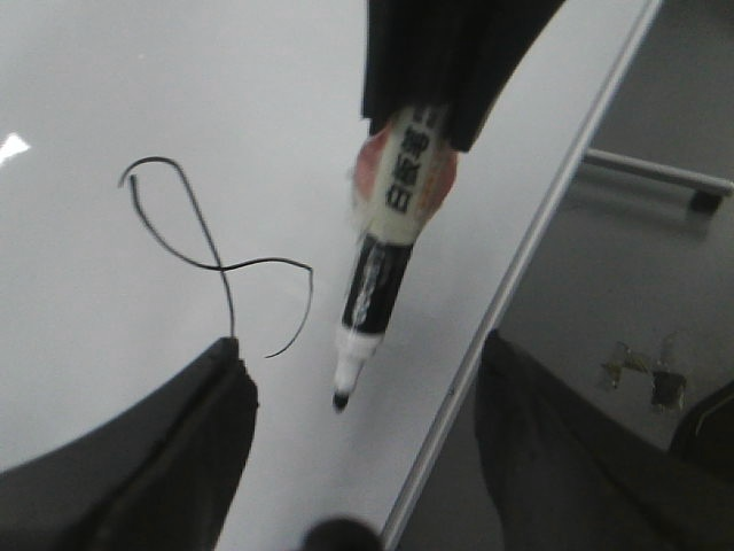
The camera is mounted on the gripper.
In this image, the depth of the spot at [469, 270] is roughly 445 mm.
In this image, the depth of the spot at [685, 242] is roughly 1179 mm.
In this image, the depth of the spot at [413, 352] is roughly 418 mm.
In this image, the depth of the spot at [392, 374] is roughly 408 mm.
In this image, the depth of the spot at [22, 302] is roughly 280 mm.
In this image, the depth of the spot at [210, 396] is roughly 94 mm.
